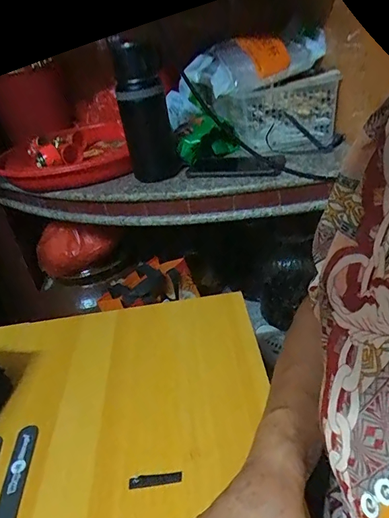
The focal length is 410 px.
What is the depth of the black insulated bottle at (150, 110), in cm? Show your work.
Endpoints: (125, 41), (160, 181)
Physical size ~ 24.6 cm
Apparent size = sqrt((160 - 125)**2 + (181 - 41)**2) = 144 px
Distance from the camera = focal length * physical size / apparent size = 410 * 24.6 / 144 = 70.0 cm
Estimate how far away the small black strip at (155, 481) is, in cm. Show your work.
Endpoints: (128, 483), (182, 476)
Physical size ~ 4.6 cm
Apparent size = sqrt((182 - 128)**2 + (483 - 476)**2) = 54 px
Distance from the camera = focal length * physical size / apparent size = 410 * 4.6 / 54 = 34.9 cm
